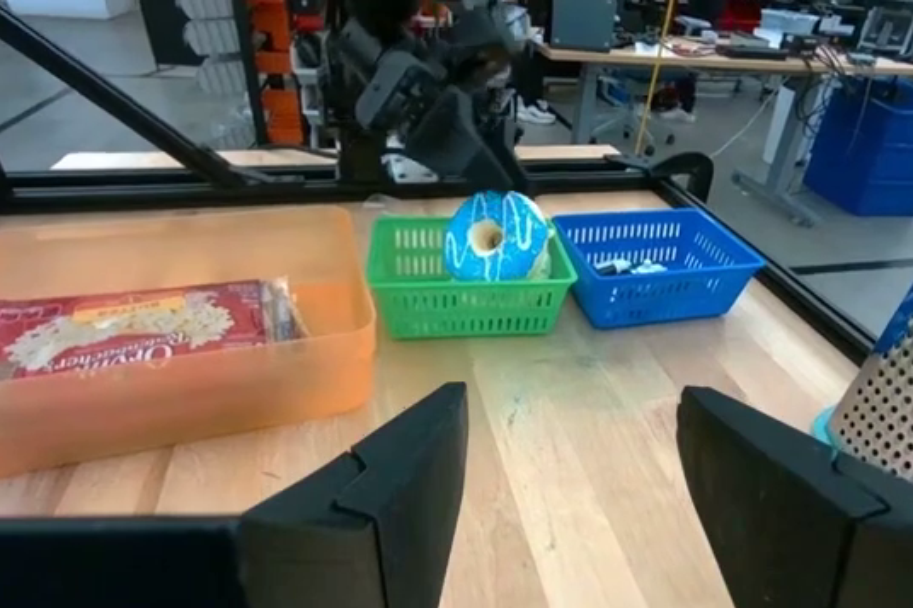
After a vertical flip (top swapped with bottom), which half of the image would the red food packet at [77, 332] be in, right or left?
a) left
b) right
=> a) left
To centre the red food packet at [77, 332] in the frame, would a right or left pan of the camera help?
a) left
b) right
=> a) left
